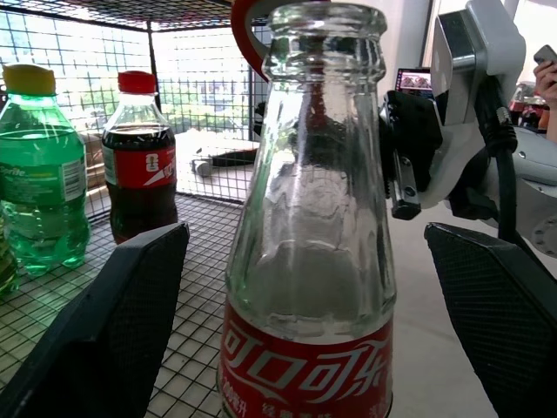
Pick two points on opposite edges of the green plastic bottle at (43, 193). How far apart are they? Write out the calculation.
Real size: about 15.6 cm
Edges: (35, 65), (48, 270)
Size in pixels = sqrt((48 - 35)^2 + (270 - 65)^2) = 205 px
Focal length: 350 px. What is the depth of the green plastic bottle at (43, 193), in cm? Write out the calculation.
Depth = focal length * real size / size in pixels = 350 * 15.6 / 205 = 26.6 cm
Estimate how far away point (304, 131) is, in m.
0.09
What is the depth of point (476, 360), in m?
0.08
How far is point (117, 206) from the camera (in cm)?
30.7
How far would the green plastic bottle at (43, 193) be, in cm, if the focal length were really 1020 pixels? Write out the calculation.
Depth = focal length * real size / size in pixels = 1020 * 15.6 / 205 = 77.6 cm
